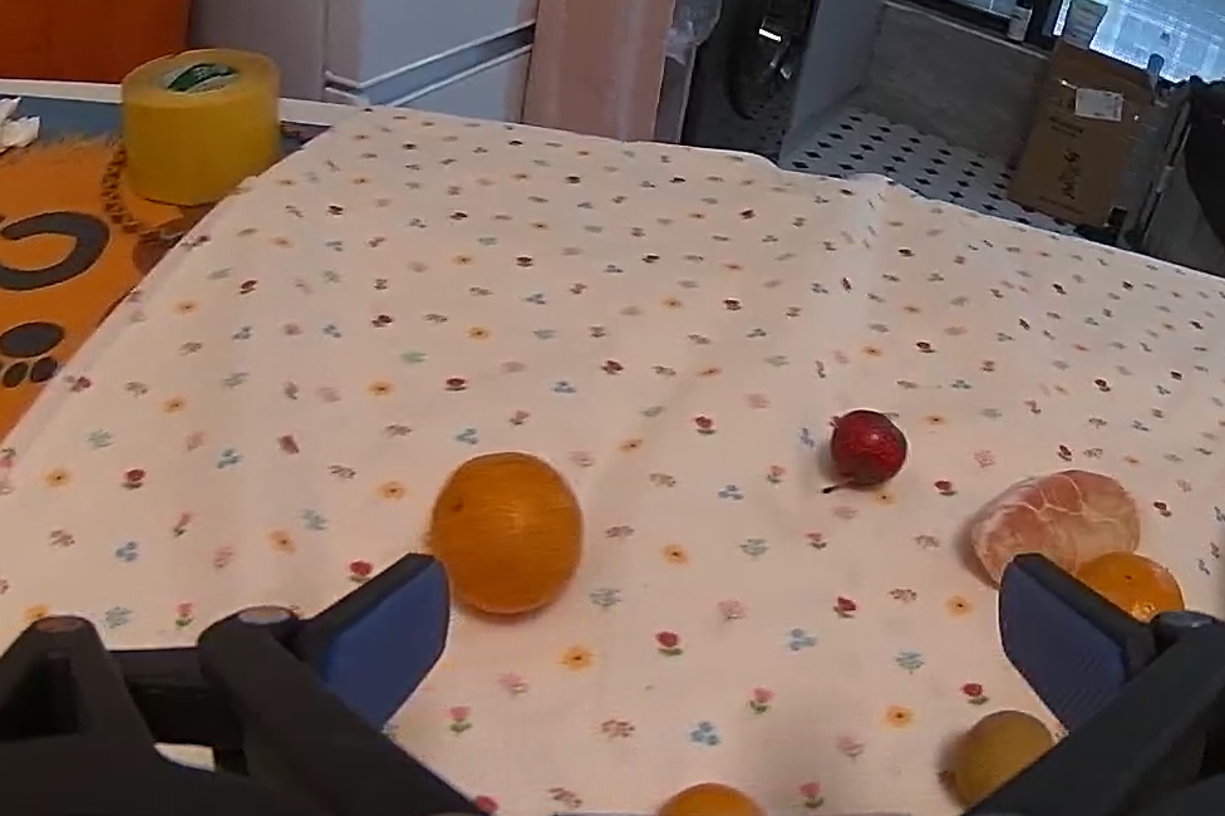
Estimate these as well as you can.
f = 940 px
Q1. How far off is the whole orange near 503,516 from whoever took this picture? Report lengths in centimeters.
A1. 22.3 centimeters.

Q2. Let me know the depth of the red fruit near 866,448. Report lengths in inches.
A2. 11.8 inches.

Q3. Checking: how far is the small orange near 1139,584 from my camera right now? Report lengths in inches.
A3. 9.8 inches.

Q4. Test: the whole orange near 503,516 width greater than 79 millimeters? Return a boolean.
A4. False

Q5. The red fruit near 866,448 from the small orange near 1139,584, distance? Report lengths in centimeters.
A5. 9.8 centimeters.

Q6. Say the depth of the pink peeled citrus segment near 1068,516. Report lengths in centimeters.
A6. 29.0 centimeters.

